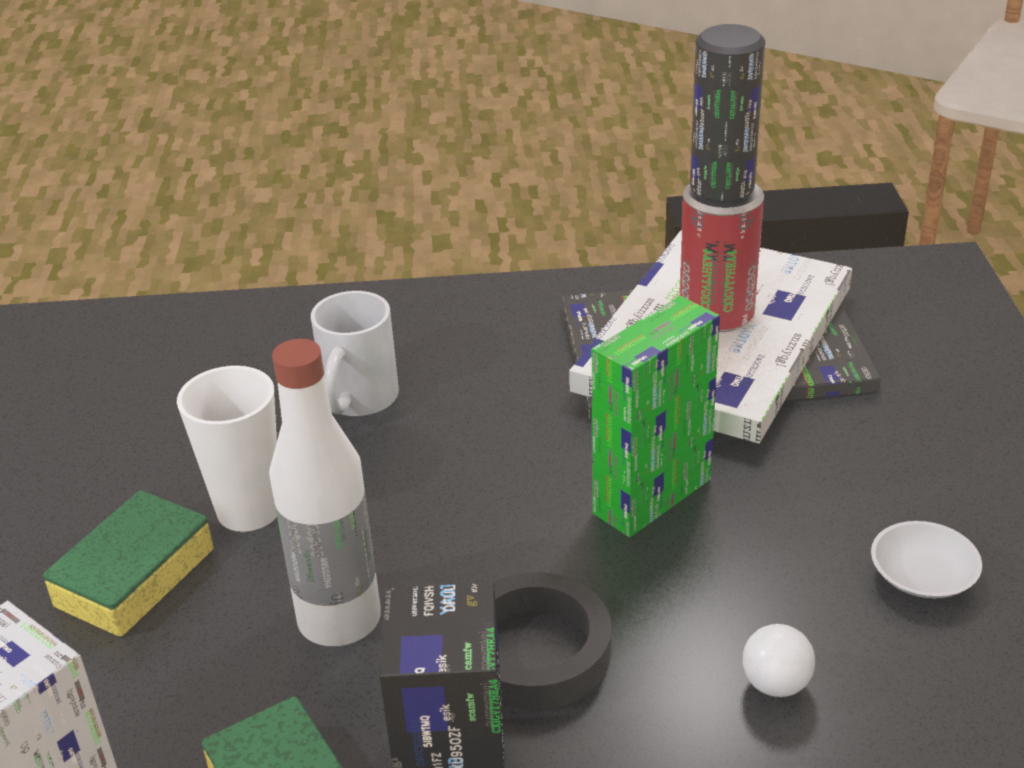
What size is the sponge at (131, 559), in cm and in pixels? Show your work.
Actual span ≈ 11.2 cm
Opposite edges: (71, 614), (188, 509)
Span in pixels = √((188 − 71)² + (614 − 509)²) = 157 px
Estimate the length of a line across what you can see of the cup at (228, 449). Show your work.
Actual span ≈ 12.5 cm
Opposite edges: (223, 367), (233, 529)
Span in pixels = √((233 − 223)² + (529 − 367)²) = 162 px
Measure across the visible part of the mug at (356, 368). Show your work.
Actual span ≈ 10.6 cm
Opposite edges: (347, 292), (363, 415)
Span in pixels = √((363 − 347)² + (415 − 292)²) = 124 px
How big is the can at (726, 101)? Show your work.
Actual span ≈ 14.0 cm
Opposite edges: (723, 202), (730, 24)
Span in pixels = √((730 − 723)² + (202 − 24)²) = 178 px
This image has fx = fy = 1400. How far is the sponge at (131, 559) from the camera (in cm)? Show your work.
Depth = focal length × actual span / span in pixels = 1400 × 11.2 / 157 = 99.9 cm
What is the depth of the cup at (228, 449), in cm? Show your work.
Depth = focal length × actual span / span in pixels = 1400 × 12.5 / 162 = 108.0 cm
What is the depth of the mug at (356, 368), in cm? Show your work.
Depth = focal length × actual span / span in pixels = 1400 × 10.6 / 124 = 119.7 cm
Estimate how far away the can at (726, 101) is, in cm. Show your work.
Depth = focal length × actual span / span in pixels = 1400 × 14.0 / 178 = 110.1 cm
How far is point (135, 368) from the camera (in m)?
1.261
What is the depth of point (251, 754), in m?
0.871
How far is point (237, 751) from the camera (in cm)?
87.3
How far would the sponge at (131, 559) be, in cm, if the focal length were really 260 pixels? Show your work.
Depth = focal length × actual span / span in pixels = 260 × 11.2 / 157 = 18.5 cm
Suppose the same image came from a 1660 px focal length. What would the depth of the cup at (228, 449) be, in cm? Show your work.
Depth = focal length × actual span / span in pixels = 1660 × 12.5 / 162 = 128.1 cm
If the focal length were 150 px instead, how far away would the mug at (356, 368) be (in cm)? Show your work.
Depth = focal length × actual span / span in pixels = 150 × 10.6 / 124 = 12.8 cm
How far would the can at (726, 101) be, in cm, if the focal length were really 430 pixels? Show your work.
Depth = focal length × actual span / span in pixels = 430 × 14.0 / 178 = 33.8 cm
